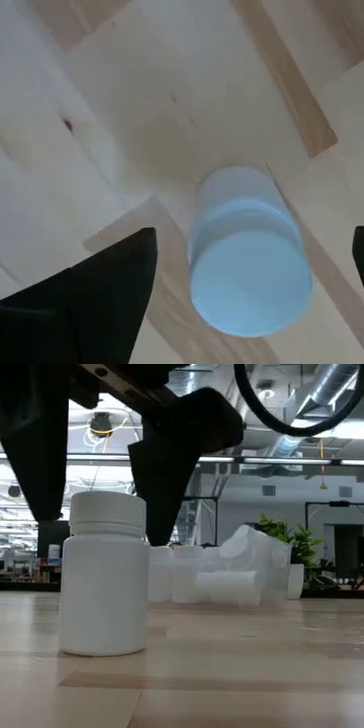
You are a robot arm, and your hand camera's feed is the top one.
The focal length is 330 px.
Need depth of the lone pill bottle at (248, 251) from the camera. Report lengths in centimetres. Answer in a sentence.
In this image, the depth of the lone pill bottle at (248, 251) is roughly 9.0 cm.
Tell me how wide the lone pill bottle at (248, 251) is. Report lengths in centimetres. Answer in a sentence.
A grasp on the lone pill bottle at (248, 251) requires a jaw opening of about 3.3 cm.
